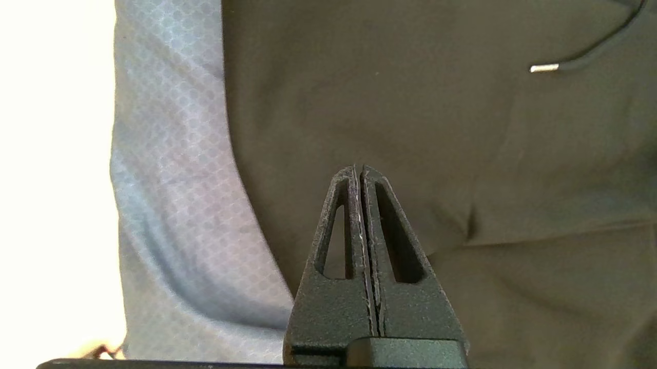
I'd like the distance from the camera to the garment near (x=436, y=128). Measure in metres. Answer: approx. 0.203 metres
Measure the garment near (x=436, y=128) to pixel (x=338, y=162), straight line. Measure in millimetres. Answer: approx. 64 millimetres
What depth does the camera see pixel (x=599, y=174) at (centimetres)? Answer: approx. 23.3 centimetres
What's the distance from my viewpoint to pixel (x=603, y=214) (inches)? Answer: approx. 8.8 inches
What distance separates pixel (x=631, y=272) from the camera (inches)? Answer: approx. 9.7 inches
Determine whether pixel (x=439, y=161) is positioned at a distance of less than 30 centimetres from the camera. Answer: yes
